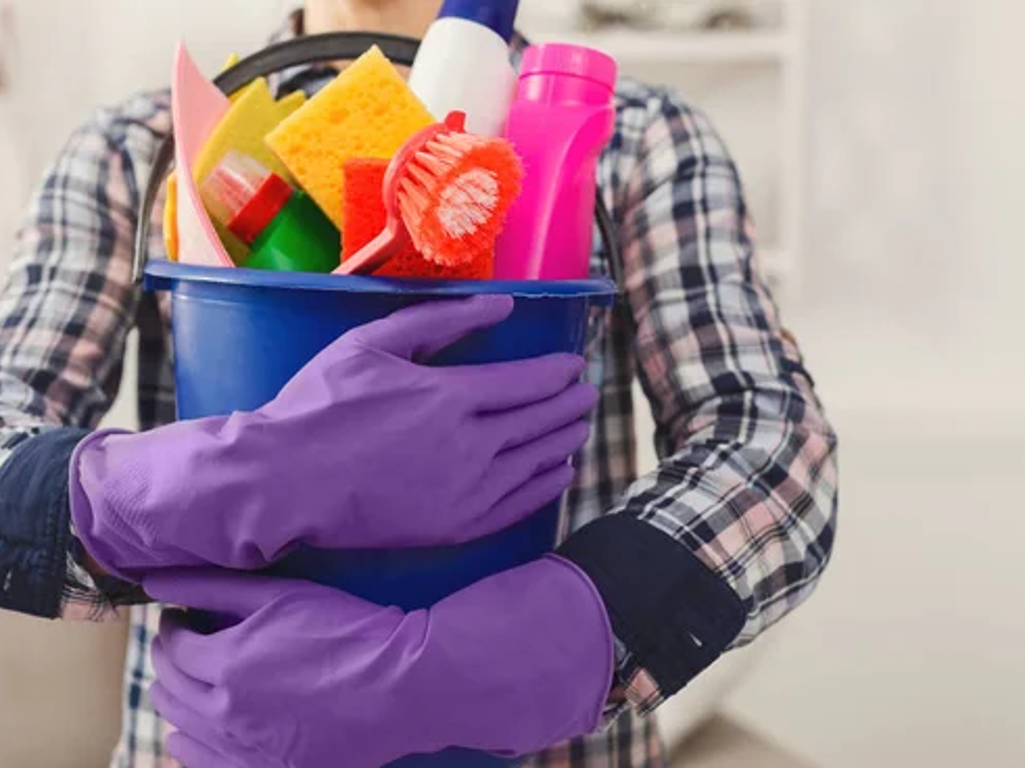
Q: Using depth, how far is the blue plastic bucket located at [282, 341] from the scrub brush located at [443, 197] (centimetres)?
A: about 14.4cm
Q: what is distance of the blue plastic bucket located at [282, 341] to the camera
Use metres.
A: about 1.110m
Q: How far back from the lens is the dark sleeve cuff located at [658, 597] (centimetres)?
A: about 119.0cm
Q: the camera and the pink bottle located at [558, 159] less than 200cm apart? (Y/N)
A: Y
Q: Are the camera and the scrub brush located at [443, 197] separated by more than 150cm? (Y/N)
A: N
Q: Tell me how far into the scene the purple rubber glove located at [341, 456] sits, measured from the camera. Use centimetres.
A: about 109.6cm
